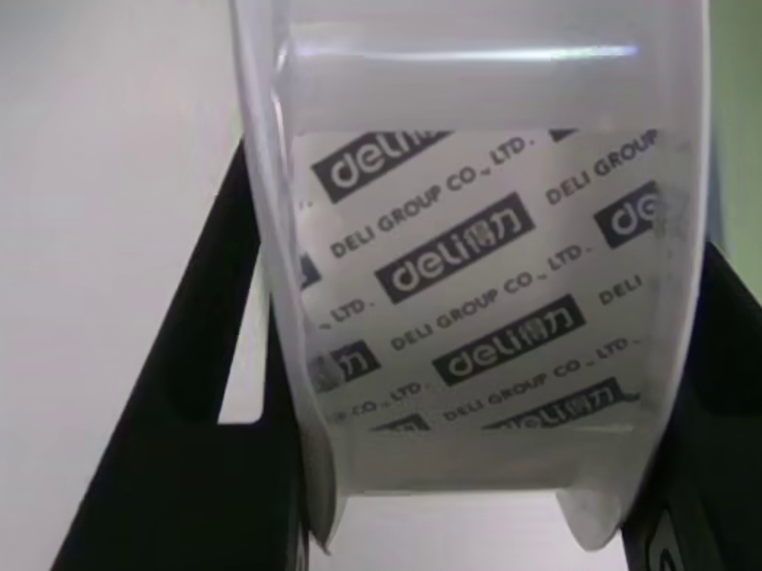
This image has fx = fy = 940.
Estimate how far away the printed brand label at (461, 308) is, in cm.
8.0
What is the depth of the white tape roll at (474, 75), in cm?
7.6
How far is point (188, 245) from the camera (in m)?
0.36
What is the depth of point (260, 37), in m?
0.08
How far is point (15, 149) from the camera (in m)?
0.35
